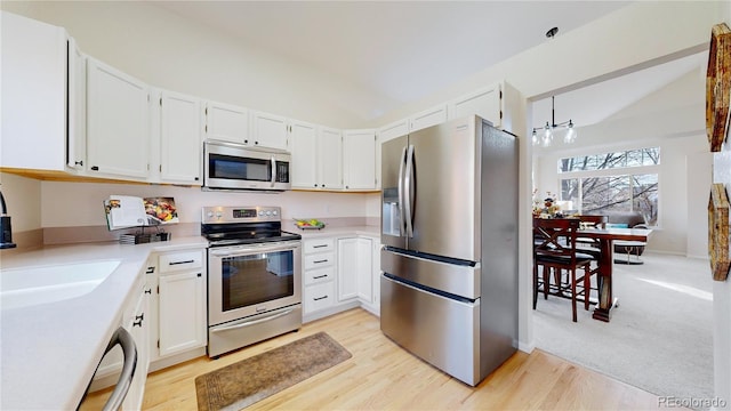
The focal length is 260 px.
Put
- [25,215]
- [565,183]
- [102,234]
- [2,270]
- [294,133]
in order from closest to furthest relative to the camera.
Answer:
[2,270]
[25,215]
[102,234]
[294,133]
[565,183]

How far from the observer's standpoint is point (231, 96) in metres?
2.77

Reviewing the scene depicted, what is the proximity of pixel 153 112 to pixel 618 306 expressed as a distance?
16.8 ft

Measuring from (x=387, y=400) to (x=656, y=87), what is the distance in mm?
7960

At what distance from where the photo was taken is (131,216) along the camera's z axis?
6.61 feet

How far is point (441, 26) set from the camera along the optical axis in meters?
2.47

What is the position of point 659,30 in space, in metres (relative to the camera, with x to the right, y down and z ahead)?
(1.82, -1.08, 1.59)

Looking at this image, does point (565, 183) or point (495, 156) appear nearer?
point (495, 156)

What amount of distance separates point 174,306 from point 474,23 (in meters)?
3.51

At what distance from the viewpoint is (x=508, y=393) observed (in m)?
1.70

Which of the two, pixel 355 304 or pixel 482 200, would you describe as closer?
pixel 482 200

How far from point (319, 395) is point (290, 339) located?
0.76 metres

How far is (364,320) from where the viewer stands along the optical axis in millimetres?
2738

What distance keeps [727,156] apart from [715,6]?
3.38 ft

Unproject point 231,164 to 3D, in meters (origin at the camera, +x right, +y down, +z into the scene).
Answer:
(-1.26, -0.38, 2.42)

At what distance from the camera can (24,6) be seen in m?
1.65

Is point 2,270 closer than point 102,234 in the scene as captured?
Yes

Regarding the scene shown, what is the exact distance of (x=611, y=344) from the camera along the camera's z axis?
222 centimetres

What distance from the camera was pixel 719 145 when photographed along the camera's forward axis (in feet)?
3.87

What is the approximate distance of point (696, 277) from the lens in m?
4.08

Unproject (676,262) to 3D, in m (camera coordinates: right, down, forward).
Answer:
(6.28, 1.14, 5.19)

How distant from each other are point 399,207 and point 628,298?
11.2 feet

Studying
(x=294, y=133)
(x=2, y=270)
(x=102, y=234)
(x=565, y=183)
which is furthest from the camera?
(x=565, y=183)
